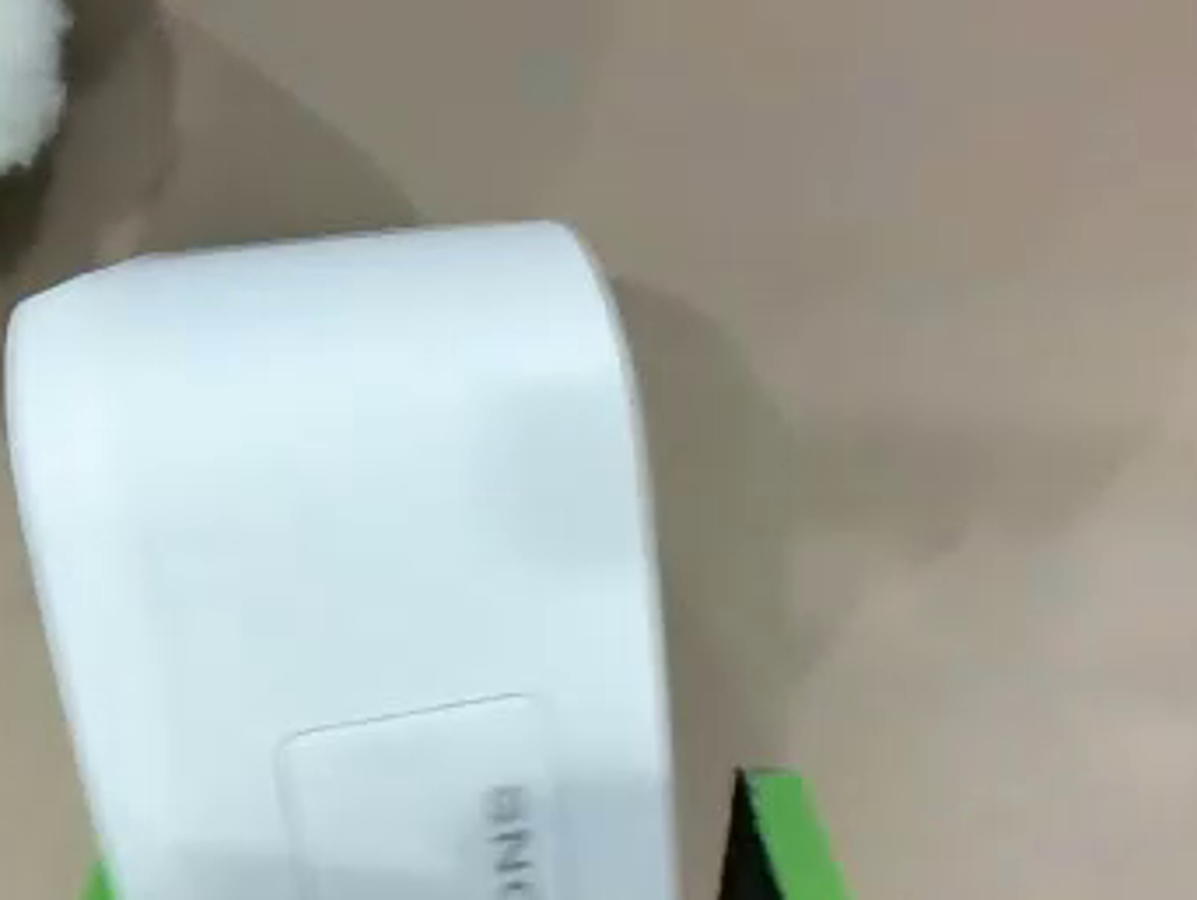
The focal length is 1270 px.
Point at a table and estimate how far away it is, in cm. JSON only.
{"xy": [971, 183], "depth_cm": 16.0}
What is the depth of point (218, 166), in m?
0.153
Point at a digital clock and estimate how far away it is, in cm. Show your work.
Pixel: (344, 674)
Endpoints: (86, 797), (671, 738)
Span in the image = sqrt((671 - 86)^2 + (797 - 738)^2) = 588 px
Physical span ≈ 4.8 cm
Distance from the camera = focal length * physical span / span in the image = 1270 * 4.8 / 588 = 10.4 cm
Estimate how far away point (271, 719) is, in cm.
9.9
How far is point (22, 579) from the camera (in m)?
0.162
